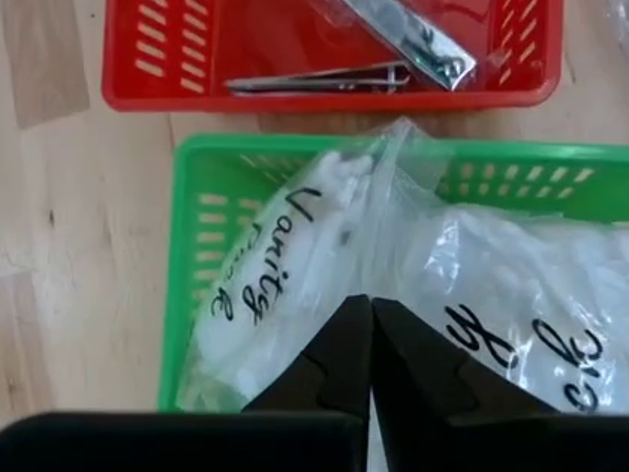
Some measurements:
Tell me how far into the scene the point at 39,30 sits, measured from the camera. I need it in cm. About 25 cm
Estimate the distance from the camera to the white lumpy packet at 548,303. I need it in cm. About 12 cm
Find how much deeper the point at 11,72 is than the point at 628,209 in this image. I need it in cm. About 12 cm
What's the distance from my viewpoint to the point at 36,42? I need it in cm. About 25 cm
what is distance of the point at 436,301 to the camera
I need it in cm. About 12 cm
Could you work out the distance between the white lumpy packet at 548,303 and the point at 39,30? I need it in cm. About 27 cm
